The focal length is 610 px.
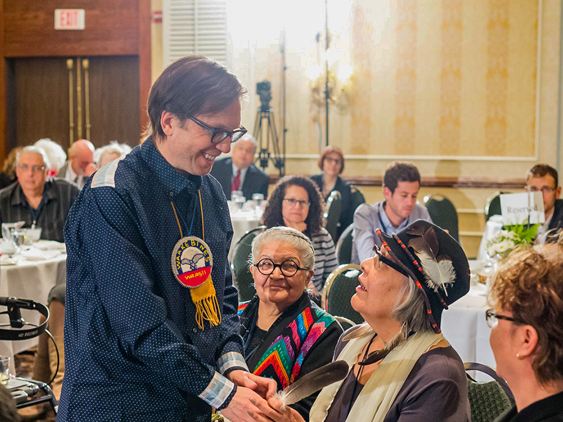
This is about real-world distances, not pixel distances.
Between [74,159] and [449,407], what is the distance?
5.64 meters

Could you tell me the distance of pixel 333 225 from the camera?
5221mm

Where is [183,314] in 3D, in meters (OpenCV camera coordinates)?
(-0.22, 0.24, 1.40)

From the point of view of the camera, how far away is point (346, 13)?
7752 millimetres

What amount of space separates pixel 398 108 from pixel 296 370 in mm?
6273

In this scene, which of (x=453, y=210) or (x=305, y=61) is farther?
(x=305, y=61)

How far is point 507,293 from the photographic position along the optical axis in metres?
1.19

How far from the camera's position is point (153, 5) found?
801cm

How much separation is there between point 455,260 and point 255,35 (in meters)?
6.77

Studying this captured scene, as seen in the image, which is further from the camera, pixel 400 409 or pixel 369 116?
pixel 369 116

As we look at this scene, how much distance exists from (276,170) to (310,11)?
6.74 feet

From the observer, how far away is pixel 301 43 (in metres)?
7.84

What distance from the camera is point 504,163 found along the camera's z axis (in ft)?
24.7

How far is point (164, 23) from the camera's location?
26.0ft

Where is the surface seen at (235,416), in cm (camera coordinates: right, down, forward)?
(-10, 44, 133)

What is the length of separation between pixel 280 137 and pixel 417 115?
1756 millimetres

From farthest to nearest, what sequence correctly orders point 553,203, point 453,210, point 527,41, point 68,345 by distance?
1. point 527,41
2. point 453,210
3. point 553,203
4. point 68,345

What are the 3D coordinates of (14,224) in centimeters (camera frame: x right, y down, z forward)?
(-182, 9, 416)

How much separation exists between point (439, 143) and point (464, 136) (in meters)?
0.30

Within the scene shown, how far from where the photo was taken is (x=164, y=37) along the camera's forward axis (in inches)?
312

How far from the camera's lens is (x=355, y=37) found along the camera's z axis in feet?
25.5

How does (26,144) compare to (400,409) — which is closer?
(400,409)

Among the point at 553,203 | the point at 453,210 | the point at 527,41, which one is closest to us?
the point at 553,203
